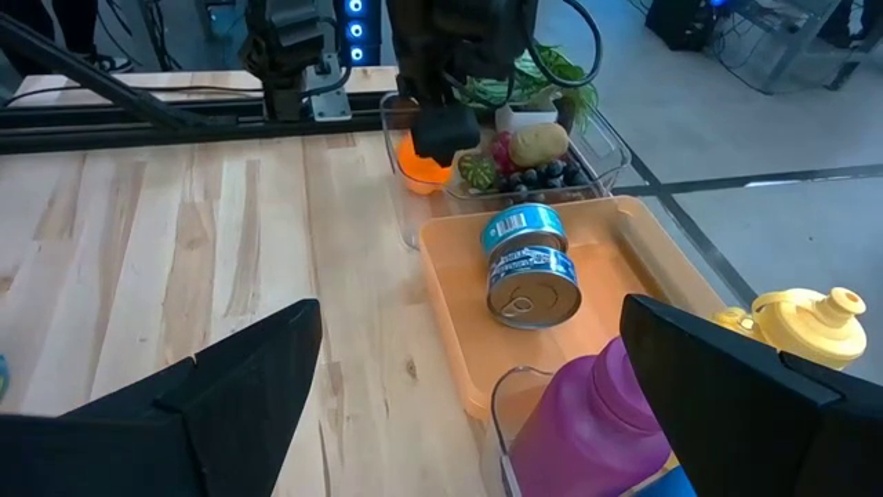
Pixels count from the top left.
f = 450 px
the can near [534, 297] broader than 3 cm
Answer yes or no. Yes
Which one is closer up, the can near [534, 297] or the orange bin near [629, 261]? I'd say the can.
